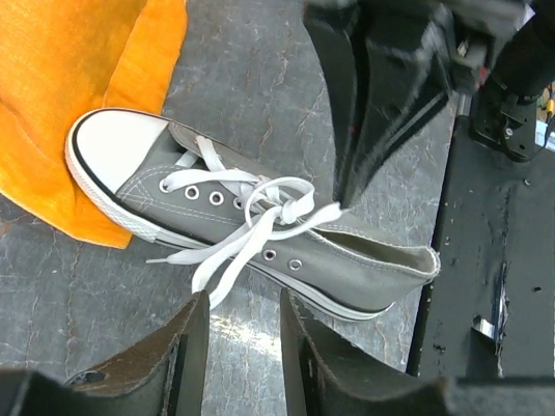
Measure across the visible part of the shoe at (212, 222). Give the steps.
Real span ≈ 23.4 cm
Opposite edges: (66, 156), (392, 303)
Span in pixels = √((392 - 66)² + (303 - 156)²) = 358 px
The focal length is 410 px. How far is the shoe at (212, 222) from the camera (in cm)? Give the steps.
Distance from the camera = focal length × real span / span in pixels = 410 × 23.4 / 358 = 26.8 cm
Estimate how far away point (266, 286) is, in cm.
29.5
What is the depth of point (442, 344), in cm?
31.0
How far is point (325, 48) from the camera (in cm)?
16.1
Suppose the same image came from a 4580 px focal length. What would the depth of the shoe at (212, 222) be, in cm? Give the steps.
Distance from the camera = focal length × real span / span in pixels = 4580 × 23.4 / 358 = 299.4 cm
